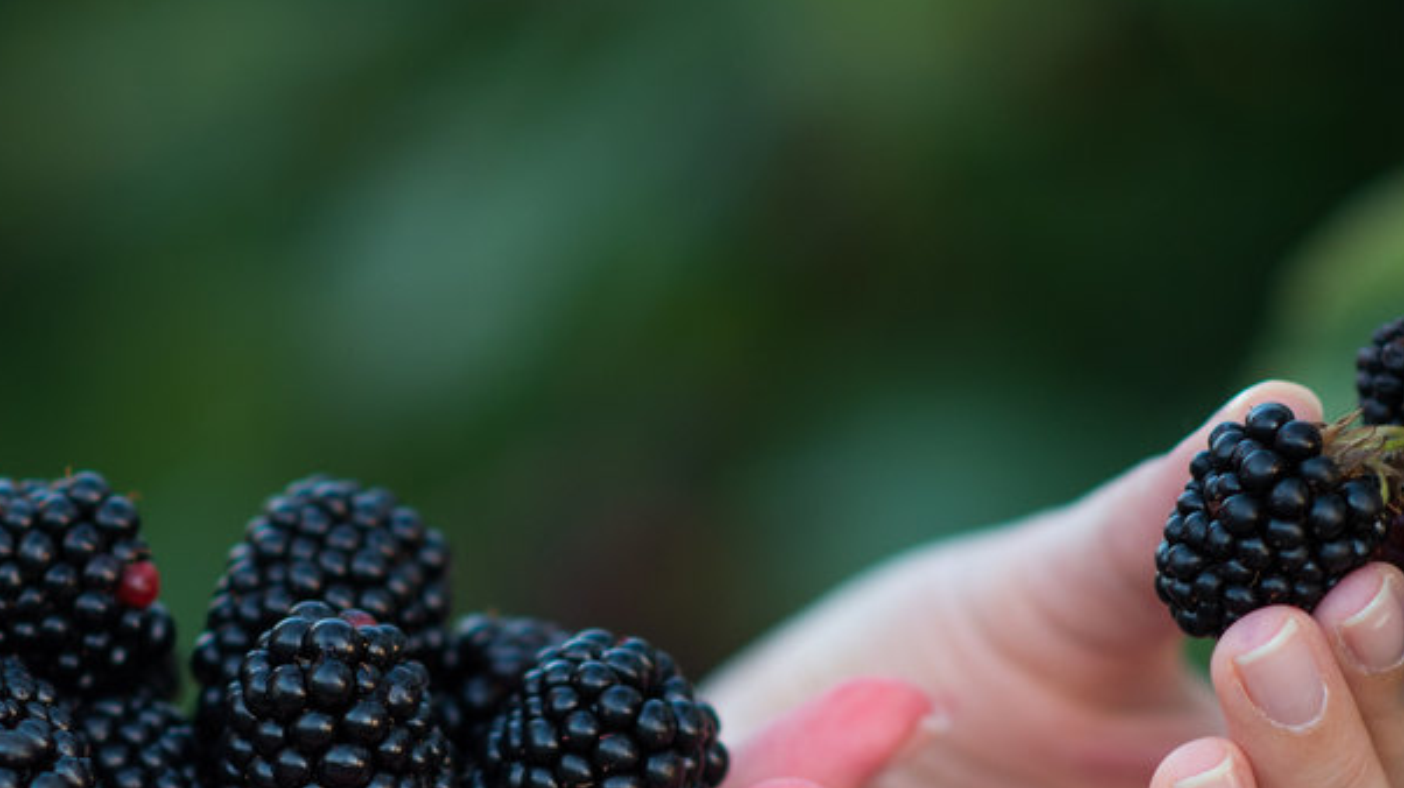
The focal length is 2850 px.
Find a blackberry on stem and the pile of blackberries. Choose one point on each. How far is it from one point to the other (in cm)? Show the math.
Blackberry on stem: at (1265, 523), depth ≈ 28.3 cm
Pile of blackberries: at (267, 726), depth ≈ 30.5 cm
Gap across the image ≈ 10.4 cm
Depth gap = 30.5 - 28.3 = 2.2 cm
Straight-line distance = sqrt(gap across the image^2 + depth gap^2) = sqrt(10.4^2 + 2.2^2) = 10.6 cm
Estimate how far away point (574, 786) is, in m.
0.30
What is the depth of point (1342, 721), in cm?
27.9
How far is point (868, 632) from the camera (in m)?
0.35
